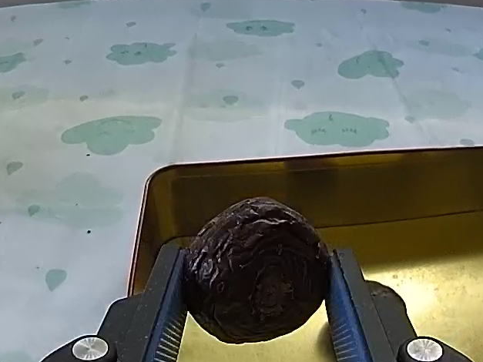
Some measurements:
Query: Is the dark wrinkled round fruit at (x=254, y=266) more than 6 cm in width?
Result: no
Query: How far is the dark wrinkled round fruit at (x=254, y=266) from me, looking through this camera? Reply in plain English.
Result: About 10.6 cm from the camera.
